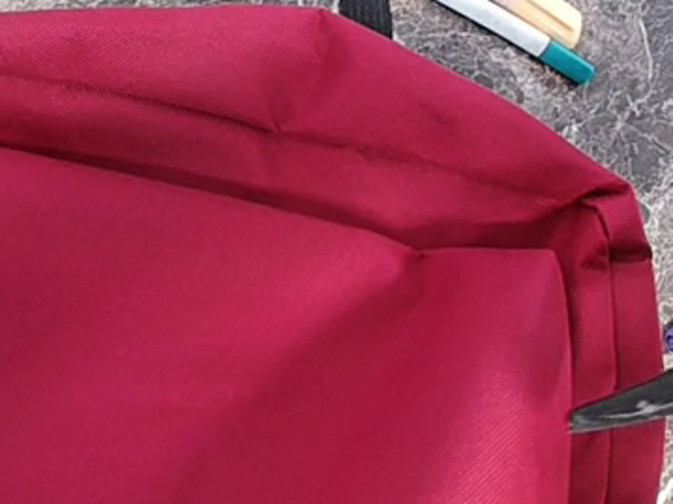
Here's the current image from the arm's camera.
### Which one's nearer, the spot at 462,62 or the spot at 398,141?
spot at 398,141

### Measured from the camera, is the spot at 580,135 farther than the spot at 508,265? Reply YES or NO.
YES

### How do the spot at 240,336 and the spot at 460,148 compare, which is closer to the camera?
spot at 240,336

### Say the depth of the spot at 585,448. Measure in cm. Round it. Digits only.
20

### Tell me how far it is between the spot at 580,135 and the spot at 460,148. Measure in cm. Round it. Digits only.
13

